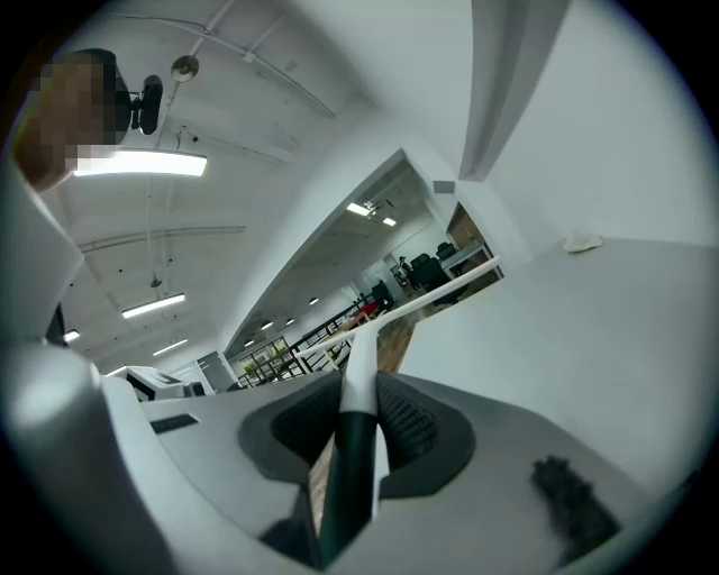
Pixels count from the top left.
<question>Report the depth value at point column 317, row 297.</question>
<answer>~5.45 meters</answer>
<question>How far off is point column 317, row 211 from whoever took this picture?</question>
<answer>~2.07 meters</answer>
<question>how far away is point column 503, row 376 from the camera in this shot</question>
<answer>~0.29 meters</answer>
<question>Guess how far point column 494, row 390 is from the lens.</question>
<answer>~0.28 meters</answer>
